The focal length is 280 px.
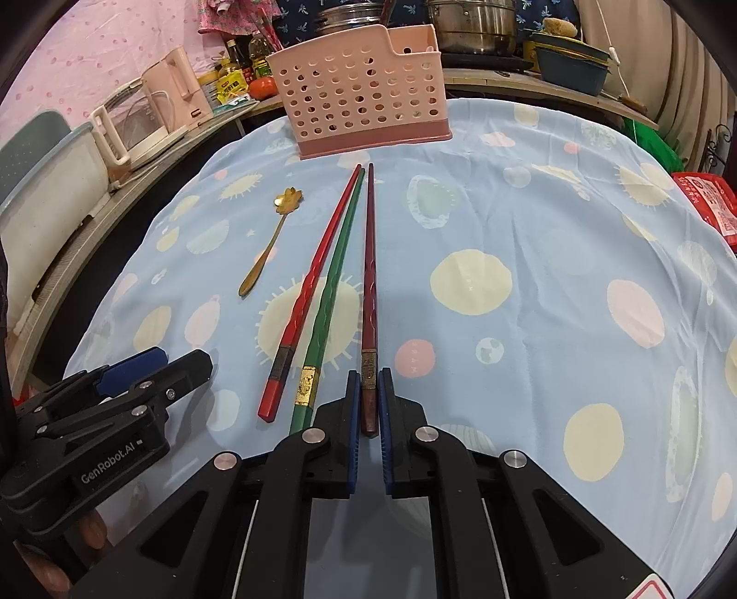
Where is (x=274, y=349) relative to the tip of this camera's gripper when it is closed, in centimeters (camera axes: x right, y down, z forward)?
(-5.3, -1.5, 2.0)

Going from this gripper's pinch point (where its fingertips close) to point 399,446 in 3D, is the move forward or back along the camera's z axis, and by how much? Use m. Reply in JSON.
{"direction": "back", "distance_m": 0.057}

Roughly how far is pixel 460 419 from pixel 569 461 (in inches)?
2.14

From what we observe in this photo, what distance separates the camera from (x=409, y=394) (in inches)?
4.78

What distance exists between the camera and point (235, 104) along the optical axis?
557mm

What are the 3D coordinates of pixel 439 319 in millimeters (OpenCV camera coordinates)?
(35, 4, 141)

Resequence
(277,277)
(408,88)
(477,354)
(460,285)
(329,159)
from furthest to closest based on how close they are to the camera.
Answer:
(329,159)
(408,88)
(277,277)
(460,285)
(477,354)

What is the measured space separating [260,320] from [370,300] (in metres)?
0.068

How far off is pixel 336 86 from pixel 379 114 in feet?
0.190

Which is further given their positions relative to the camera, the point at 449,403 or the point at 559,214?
the point at 559,214

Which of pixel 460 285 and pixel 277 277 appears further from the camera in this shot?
pixel 277 277

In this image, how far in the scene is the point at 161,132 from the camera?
1.425ft

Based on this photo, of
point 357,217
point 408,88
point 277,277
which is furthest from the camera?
point 408,88

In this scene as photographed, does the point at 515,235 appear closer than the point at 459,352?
No

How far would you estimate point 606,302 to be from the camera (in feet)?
0.395

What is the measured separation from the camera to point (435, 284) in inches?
6.07

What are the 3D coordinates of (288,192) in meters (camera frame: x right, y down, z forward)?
(-0.073, -0.105, 0.233)

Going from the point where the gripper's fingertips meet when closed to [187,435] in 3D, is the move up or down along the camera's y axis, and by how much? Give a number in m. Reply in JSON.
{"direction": "down", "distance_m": 0.034}

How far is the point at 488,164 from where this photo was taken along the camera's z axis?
0.686 feet

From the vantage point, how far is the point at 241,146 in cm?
36.9

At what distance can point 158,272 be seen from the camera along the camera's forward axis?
22.5 centimetres

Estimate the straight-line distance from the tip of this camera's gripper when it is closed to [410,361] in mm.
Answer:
21

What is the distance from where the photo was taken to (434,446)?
6.8 cm

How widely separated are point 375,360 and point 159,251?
0.923 ft

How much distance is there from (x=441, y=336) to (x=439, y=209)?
0.341 feet

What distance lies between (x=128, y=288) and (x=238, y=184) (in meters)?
0.179

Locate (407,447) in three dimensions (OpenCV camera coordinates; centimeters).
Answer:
(1.0, 3.8, 7.2)
